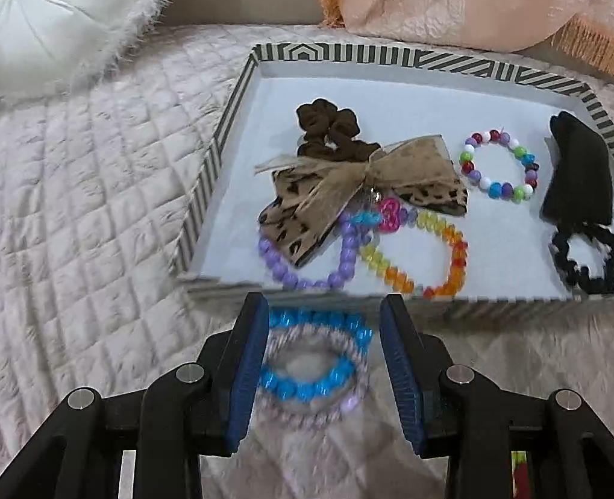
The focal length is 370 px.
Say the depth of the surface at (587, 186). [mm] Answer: 205 millimetres from the camera.
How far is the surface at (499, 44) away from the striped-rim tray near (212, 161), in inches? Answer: approx 13.4 inches
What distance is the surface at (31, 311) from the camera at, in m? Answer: Roughly 0.210 metres.
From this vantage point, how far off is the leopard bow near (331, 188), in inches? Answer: The depth is 8.1 inches.
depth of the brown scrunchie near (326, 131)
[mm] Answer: Roughly 244 millimetres from the viewpoint.
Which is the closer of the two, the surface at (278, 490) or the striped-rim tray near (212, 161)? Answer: Closer: the surface at (278, 490)
